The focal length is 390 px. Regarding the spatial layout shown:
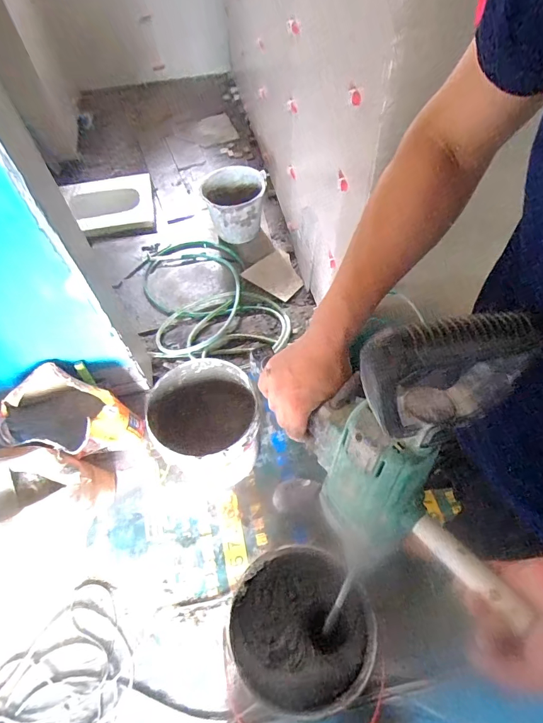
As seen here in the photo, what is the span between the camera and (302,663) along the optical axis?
756 mm

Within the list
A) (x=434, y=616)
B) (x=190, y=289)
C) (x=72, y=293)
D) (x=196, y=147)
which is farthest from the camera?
(x=196, y=147)

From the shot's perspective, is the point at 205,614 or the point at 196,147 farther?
the point at 196,147

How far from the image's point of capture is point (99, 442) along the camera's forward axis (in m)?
1.23

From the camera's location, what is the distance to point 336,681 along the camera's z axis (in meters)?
0.73

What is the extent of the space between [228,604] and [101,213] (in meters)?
1.92

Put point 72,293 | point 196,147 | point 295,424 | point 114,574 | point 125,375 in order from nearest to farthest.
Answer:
1. point 295,424
2. point 72,293
3. point 114,574
4. point 125,375
5. point 196,147

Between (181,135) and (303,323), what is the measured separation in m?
1.60

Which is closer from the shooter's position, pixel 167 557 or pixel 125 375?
pixel 167 557

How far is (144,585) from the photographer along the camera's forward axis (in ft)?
3.70

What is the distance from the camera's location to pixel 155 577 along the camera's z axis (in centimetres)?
114.2

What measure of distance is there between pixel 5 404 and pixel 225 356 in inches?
30.58

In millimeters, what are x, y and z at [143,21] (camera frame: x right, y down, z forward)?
(-656, -1734, 2098)

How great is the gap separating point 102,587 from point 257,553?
46.3 cm

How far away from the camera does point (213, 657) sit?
3.406 ft

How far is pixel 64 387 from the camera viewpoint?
1220 mm

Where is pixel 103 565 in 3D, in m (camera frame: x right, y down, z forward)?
(-0.505, 0.615, 1.142)

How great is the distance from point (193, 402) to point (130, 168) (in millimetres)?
1649

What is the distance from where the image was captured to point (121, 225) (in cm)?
200.4

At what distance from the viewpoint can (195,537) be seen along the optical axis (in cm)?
118.2

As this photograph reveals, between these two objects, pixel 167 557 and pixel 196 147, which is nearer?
pixel 167 557

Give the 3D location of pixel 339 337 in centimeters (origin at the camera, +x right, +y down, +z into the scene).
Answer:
(7.0, -2.4, 40.5)

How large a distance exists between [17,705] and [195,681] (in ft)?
1.52
